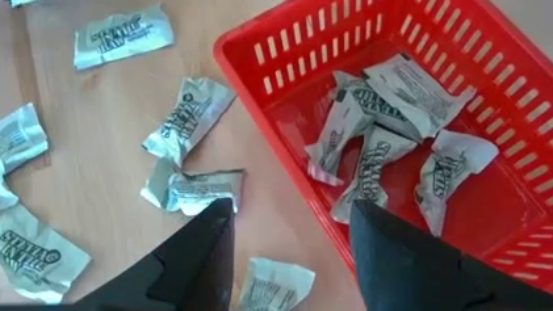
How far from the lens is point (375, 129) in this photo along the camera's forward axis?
0.21 meters

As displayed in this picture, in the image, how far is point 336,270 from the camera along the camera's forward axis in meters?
0.20

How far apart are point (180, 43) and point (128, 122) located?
57 mm

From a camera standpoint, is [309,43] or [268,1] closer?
[309,43]

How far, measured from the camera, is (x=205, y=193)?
0.21 metres

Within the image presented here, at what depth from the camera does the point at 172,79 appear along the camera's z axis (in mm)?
243

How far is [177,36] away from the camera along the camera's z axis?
0.831ft

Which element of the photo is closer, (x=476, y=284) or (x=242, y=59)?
(x=476, y=284)

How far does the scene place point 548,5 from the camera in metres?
0.25

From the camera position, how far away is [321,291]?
0.664ft

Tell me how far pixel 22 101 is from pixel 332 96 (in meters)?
0.18

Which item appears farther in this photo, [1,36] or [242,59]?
[1,36]

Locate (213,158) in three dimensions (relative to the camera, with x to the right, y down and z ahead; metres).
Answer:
(-0.034, 0.001, 0.226)

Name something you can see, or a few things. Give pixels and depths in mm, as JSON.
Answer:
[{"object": "bin", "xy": [389, 131], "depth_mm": 218}]

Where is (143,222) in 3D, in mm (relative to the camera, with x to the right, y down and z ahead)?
(-68, 34, 216)

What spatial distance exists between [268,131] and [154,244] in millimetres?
90

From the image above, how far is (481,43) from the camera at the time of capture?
0.19m

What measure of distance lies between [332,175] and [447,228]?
0.06 meters
